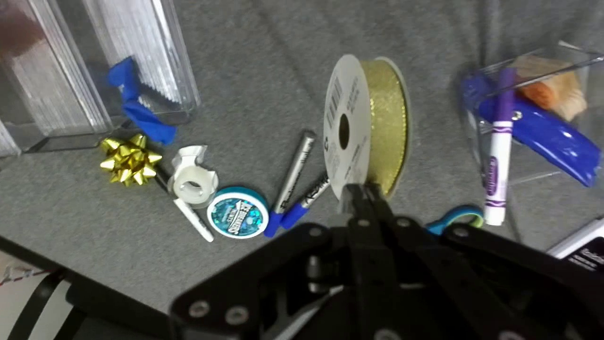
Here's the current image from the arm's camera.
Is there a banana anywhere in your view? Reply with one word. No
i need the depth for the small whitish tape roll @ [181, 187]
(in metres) Approximately 0.419m.
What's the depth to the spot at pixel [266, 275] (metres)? Approximately 0.097m.
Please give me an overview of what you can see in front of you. I see a grey surface with a spool of gold ribbon near the middle, and a gold bow, a small tape dispenser, a round Ice Breakers container and some markers to its left. A clear plastic container is at the upper left, and on the right a purple-capped marker lies by another clear container holding a blue item and an orange one. My dark gripper shows along the bottom.
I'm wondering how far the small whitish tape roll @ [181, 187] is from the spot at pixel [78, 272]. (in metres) Approximately 0.284m.
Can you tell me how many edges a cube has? Twelve edges
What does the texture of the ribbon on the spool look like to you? The ribbon looks sparkly and glittery.
